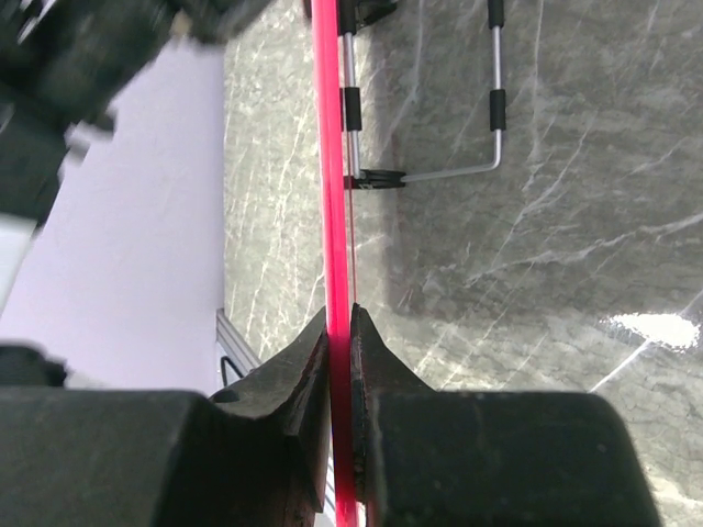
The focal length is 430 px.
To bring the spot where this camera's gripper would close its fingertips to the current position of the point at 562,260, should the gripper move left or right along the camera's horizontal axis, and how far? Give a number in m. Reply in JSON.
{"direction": "right", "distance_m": 0.133}

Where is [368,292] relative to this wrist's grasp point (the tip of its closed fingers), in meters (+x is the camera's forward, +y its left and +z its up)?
(0.297, -0.014, -0.014)

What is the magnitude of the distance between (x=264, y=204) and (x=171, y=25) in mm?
382

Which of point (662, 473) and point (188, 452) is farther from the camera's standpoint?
point (662, 473)

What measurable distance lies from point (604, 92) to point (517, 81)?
5.9 cm

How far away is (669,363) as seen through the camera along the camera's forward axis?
22.9 centimetres

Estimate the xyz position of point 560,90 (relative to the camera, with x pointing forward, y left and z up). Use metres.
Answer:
(0.259, -0.121, 0.103)

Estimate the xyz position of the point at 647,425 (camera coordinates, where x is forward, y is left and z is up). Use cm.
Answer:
(24.2, -16.3, -9.3)

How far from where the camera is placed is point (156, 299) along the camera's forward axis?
0.804 meters

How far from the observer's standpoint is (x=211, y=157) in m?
0.765

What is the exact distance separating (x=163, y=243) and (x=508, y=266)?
0.656 metres

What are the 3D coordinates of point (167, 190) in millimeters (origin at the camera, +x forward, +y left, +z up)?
(746, 334, 123)

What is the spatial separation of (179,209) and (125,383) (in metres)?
0.361

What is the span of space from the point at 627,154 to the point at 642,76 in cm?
4.0

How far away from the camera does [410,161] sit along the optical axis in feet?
1.223

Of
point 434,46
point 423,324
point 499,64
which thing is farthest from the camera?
point 423,324

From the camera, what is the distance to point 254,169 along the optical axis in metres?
0.648

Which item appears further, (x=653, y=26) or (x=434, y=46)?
(x=434, y=46)

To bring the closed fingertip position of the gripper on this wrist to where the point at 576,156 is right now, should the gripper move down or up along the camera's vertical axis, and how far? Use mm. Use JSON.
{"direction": "up", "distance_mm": 81}

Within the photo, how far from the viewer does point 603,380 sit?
10.22 inches

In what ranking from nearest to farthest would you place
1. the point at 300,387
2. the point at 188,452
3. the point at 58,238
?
the point at 188,452 → the point at 300,387 → the point at 58,238

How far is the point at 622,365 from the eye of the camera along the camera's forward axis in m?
0.249

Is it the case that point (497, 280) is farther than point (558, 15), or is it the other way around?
point (497, 280)

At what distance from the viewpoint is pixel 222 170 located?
784 mm

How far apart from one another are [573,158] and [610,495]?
0.266 m

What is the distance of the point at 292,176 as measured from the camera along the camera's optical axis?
1.813ft

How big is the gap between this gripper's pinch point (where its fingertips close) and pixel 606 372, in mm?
194
